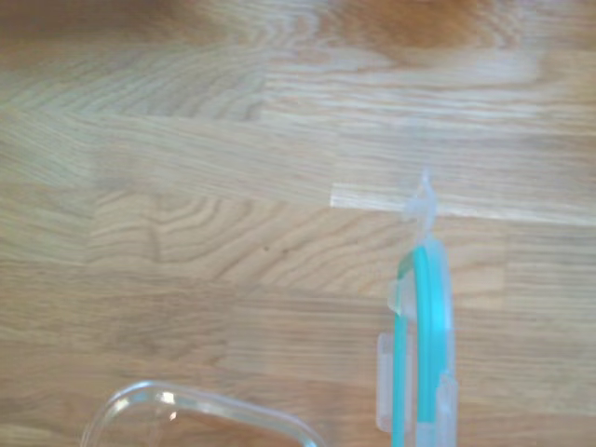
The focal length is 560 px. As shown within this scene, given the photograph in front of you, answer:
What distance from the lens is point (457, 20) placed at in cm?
33.5

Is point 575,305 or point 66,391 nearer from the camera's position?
point 575,305

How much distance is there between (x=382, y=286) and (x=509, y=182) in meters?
0.09

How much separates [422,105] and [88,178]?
21.4 cm

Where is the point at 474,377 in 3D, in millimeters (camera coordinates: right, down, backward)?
(88, 79, -295)

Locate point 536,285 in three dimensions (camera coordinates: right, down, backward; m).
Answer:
(0.122, 0.031, -0.298)

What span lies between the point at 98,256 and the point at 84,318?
39mm

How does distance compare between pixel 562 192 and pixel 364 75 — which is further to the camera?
pixel 364 75

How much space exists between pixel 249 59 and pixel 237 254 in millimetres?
125

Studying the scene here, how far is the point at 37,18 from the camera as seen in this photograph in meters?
0.39

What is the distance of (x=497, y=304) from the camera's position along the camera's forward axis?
30.0 cm

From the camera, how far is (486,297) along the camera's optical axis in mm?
301

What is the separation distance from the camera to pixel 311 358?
31.3cm

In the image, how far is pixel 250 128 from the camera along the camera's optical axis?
0.35m

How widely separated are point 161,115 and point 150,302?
0.12 m

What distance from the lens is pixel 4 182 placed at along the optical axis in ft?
1.22

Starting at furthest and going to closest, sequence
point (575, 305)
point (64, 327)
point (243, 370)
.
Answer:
1. point (64, 327)
2. point (243, 370)
3. point (575, 305)

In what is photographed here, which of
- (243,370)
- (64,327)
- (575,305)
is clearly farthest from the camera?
(64,327)

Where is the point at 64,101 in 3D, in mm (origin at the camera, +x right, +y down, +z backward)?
(-160, -84, -374)

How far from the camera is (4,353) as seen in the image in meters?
0.35

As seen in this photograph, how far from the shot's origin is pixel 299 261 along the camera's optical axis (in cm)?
32.5

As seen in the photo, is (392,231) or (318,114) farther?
(318,114)

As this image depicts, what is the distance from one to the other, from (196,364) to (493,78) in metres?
0.24
